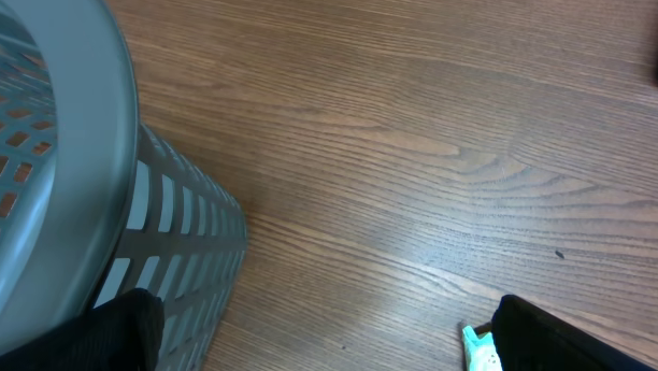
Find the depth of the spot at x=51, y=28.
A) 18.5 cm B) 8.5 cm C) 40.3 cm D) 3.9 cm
B
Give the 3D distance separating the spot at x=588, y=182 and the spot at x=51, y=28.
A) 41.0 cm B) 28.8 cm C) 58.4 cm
A
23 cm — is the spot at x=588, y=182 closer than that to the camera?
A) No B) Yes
A
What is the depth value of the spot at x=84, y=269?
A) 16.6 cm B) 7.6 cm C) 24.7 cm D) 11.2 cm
B
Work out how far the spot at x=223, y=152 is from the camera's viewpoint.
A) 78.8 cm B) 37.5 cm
B
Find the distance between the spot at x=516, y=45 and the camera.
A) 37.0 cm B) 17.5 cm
A
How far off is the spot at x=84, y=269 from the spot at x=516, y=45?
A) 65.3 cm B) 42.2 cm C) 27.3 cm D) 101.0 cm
B
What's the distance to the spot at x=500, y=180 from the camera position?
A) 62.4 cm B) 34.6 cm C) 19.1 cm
B
